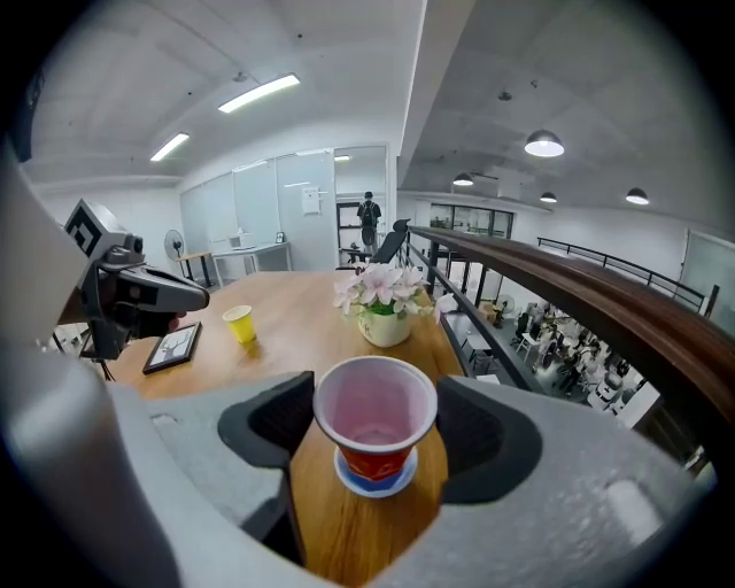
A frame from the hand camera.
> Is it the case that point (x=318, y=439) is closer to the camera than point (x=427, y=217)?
Yes
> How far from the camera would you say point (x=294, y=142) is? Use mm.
2397 mm
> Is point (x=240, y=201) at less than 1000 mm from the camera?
No
